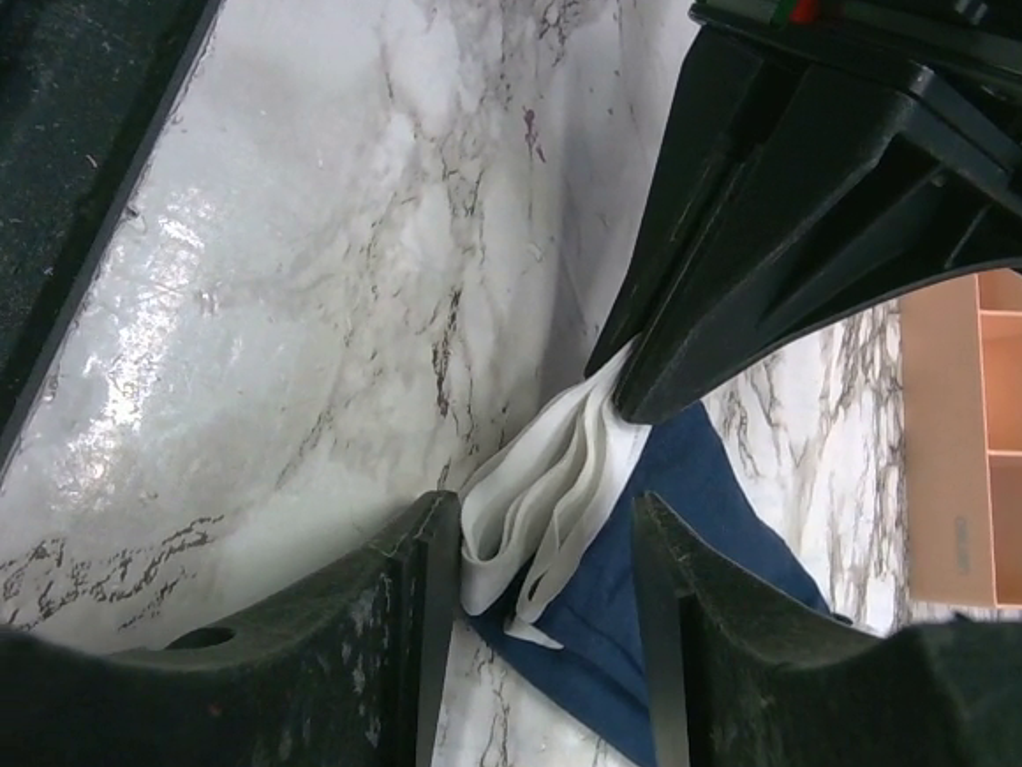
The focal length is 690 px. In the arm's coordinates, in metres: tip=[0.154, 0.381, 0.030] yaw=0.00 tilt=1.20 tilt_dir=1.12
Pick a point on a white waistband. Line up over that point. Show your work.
White waistband: at (545, 492)
Where the gripper would land: (532, 508)
Gap right in the image: about 0.003 m
Gap up in the image: about 0.003 m
Image right, in the arm's axes = (cos(yaw), sin(yaw)) = (cos(0.00), sin(0.00)) = (1.000, 0.000)
Image up, in the arm's axes = (-sin(yaw), cos(yaw)) = (0.000, 1.000)
Move = gap right * image right + gap up * image up = 0.003 * (1.000, 0.000) + 0.003 * (0.000, 1.000) = (0.003, 0.003) m
Target = tip + move = (0.154, 0.381) + (0.003, 0.003) = (0.157, 0.384) m
Length of the move = sqrt(0.003^2 + 0.003^2) = 0.004 m
Lined up already (within 0.02 m)? 0.004 < 0.02, so yes
